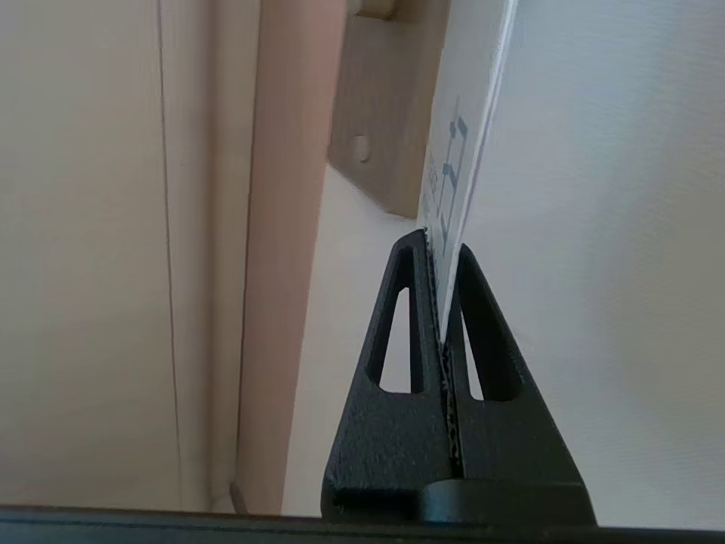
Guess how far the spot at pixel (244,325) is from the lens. around 74.0 cm
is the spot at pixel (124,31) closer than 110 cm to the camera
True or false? true
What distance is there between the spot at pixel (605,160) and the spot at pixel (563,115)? around 2.2 cm
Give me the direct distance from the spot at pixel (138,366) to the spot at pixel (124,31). around 41.9 cm
